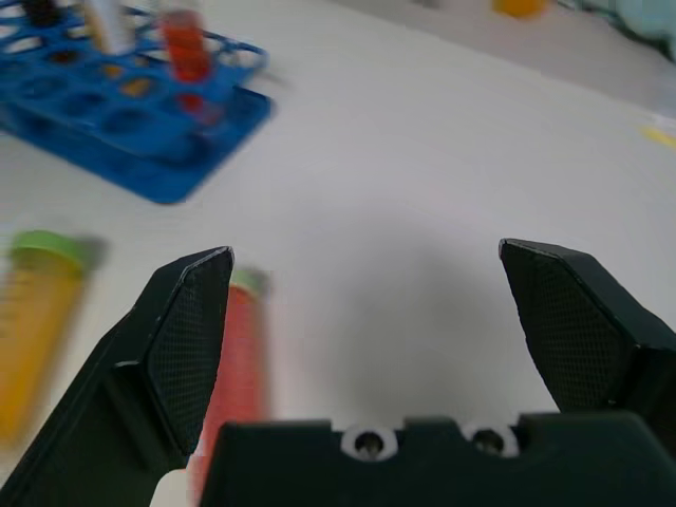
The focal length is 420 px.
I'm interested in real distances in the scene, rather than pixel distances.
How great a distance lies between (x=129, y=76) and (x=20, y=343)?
18.3 centimetres

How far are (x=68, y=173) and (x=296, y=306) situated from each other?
193mm

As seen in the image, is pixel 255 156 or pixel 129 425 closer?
pixel 129 425

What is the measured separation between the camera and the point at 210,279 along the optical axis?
8.8 centimetres

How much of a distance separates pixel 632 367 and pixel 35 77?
0.354 meters

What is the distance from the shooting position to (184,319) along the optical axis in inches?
2.88

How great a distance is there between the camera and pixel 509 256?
9.9 centimetres

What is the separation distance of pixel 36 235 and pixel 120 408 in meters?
0.201

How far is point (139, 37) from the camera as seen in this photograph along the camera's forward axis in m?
0.305

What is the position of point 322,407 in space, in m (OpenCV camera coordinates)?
(-0.005, 0.073, 0.198)

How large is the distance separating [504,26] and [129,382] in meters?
0.523

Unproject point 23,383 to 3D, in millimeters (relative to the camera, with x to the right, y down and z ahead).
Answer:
(-141, 60, 188)

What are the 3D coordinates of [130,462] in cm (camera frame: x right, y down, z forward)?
(-3.1, 3.2, 6.2)

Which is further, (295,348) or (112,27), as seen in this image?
(112,27)

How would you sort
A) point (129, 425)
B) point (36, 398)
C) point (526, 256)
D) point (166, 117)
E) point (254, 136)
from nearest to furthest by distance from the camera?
point (129, 425)
point (526, 256)
point (36, 398)
point (166, 117)
point (254, 136)

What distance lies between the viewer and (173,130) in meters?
0.252

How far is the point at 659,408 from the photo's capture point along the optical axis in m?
0.063

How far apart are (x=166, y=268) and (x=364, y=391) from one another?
146 mm

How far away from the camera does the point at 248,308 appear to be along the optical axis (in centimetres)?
22.0

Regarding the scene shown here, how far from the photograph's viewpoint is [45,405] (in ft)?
0.620

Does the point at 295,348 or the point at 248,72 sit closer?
the point at 295,348

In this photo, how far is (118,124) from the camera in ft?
0.834

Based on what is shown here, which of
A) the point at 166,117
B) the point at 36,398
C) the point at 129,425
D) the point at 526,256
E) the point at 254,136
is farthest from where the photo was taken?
the point at 254,136
